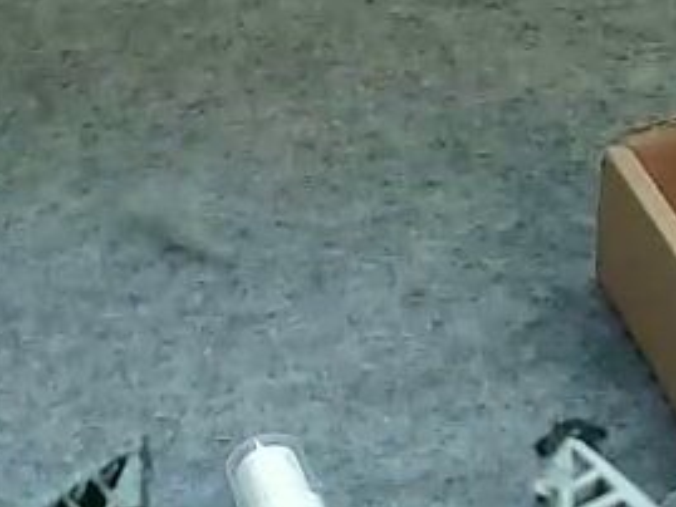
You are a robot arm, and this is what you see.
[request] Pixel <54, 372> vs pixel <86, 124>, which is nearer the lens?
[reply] Pixel <54, 372>, I think.
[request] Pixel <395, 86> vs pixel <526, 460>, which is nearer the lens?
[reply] Pixel <526, 460>, I think.
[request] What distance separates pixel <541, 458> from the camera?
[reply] That's 25.4 cm.
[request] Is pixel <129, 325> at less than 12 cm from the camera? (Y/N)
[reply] N
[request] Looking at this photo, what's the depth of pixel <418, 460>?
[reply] 25.5 cm, roughly.
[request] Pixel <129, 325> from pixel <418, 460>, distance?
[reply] The distance is about 8.4 cm.
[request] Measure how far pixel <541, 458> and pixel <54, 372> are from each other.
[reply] Looks like 11.9 cm.
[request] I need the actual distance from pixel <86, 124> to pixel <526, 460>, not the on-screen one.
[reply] They're about 17.9 cm apart.
